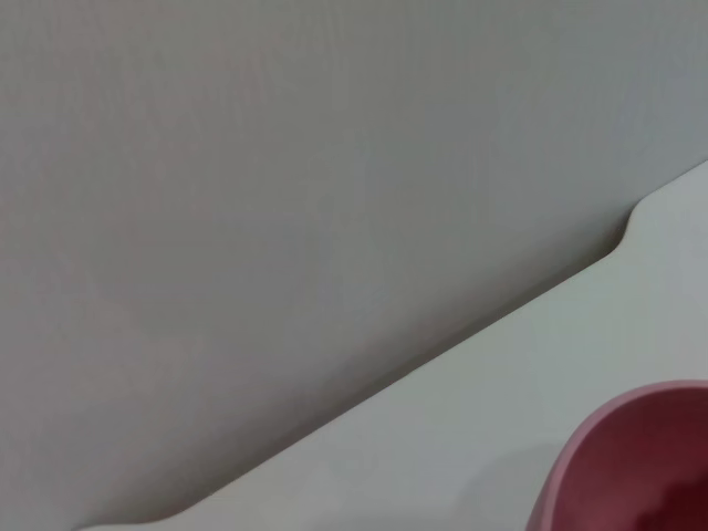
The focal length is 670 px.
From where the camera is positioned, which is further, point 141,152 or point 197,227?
point 197,227

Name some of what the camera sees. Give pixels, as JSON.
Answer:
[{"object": "bowl", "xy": [636, 466]}]

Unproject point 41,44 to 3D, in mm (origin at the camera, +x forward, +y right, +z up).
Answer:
(214, -96, 70)

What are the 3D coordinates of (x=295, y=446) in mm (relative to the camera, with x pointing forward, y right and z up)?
(377, -28, -99)

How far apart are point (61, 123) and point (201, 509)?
219 millimetres

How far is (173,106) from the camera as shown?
0.249 metres

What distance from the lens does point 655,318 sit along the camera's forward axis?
402 mm

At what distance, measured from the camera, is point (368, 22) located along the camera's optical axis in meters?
0.272

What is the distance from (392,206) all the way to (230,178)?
0.311 ft

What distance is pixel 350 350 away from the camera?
395 millimetres

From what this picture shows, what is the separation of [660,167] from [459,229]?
174 mm

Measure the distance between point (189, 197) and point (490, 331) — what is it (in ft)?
0.705

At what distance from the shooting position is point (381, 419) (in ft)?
1.248

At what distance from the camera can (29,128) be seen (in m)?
0.227

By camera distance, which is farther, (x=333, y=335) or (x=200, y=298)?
(x=333, y=335)

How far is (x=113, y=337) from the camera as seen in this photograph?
0.297m

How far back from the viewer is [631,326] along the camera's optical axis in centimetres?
40.0

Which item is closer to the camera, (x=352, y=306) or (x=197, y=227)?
(x=197, y=227)
